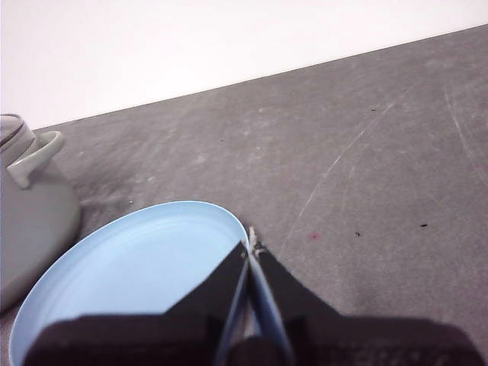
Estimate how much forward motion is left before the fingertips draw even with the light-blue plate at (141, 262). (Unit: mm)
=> 165 millimetres.
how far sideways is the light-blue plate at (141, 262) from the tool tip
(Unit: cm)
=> 10.4 centimetres left.
